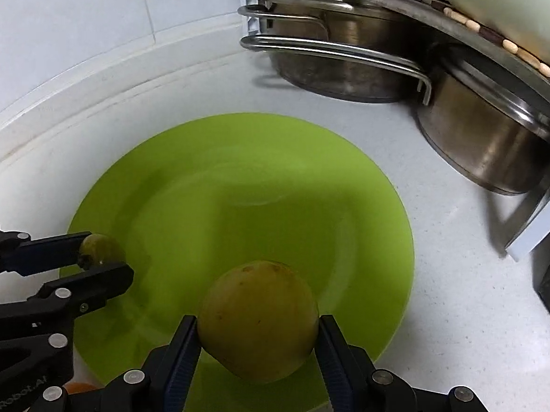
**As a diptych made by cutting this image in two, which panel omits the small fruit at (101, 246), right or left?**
Right.

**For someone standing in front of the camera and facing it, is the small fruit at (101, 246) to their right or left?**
Right.

